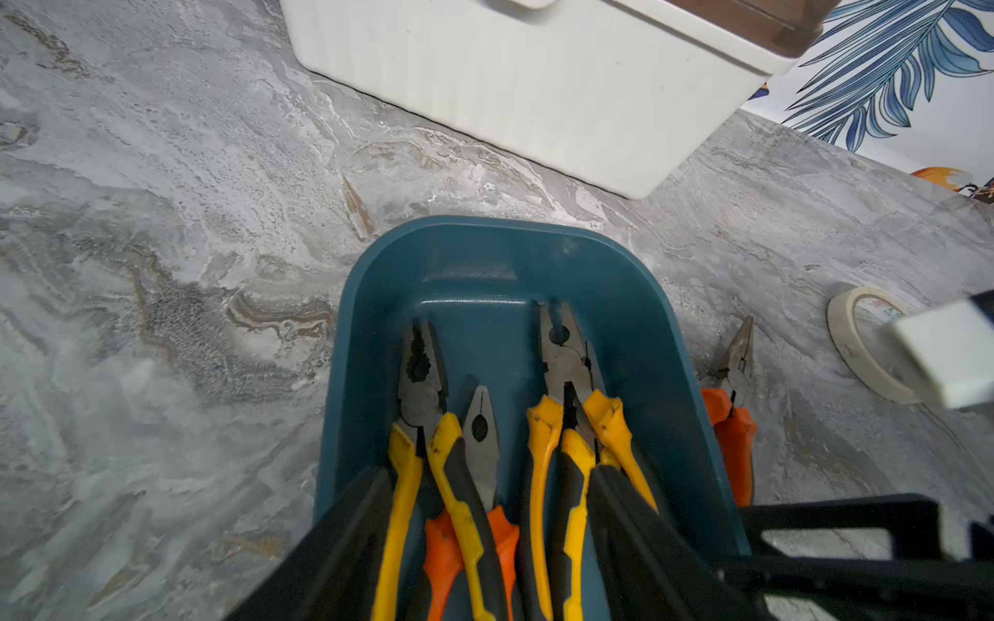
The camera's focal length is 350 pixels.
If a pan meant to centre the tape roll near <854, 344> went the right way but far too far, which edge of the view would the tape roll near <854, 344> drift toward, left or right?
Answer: left
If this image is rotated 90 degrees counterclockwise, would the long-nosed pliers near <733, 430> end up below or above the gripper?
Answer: above
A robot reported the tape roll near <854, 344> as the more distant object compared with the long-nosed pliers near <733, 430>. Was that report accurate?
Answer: yes
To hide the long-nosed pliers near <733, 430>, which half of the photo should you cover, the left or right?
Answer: right
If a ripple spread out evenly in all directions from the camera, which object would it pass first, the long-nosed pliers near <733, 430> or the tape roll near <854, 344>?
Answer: the long-nosed pliers
